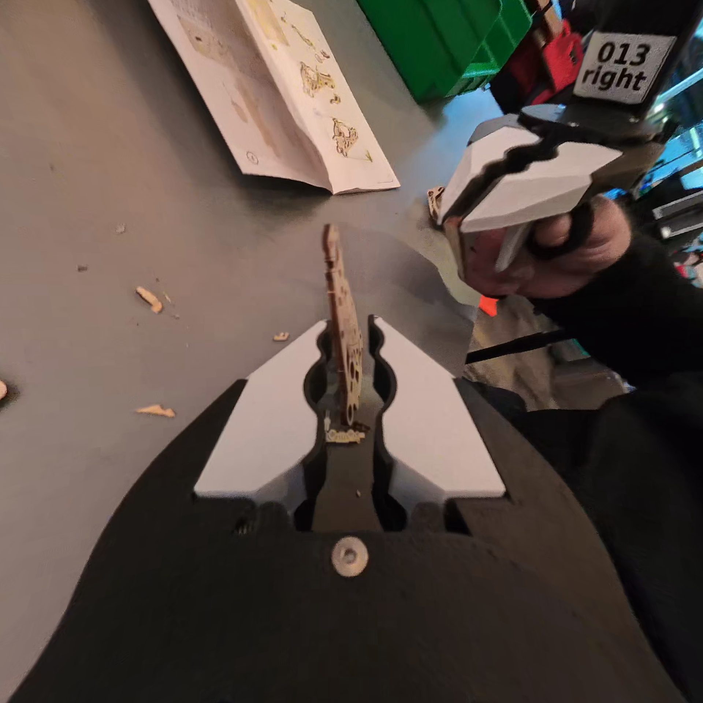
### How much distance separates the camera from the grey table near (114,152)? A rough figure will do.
That's 0.13 metres.

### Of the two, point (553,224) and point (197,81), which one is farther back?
Point (553,224) is deeper.

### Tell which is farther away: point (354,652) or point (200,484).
Point (200,484), it's more distant.

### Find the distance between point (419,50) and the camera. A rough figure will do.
Somewhere near 0.31 metres.

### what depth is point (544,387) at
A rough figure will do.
Roughly 2.18 metres from the viewpoint.

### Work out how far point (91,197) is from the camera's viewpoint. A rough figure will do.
Around 0.12 metres.

